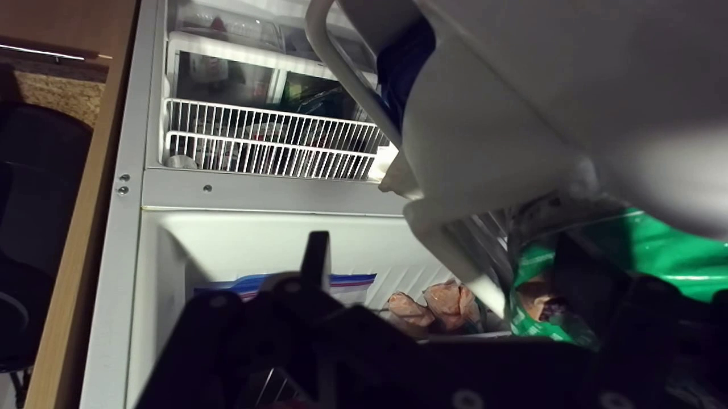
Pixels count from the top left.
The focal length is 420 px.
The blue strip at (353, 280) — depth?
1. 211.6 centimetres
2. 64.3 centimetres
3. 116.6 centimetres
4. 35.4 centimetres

2.

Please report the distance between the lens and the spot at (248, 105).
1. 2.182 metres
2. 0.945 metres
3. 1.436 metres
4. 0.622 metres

3.

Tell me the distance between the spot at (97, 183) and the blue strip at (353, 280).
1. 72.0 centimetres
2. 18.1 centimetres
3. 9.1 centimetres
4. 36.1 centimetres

4.

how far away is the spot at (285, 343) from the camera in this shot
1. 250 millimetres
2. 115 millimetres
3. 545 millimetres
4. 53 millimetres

2.

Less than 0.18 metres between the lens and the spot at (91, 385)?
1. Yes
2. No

2.

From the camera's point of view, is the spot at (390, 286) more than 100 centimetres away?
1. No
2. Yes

1.

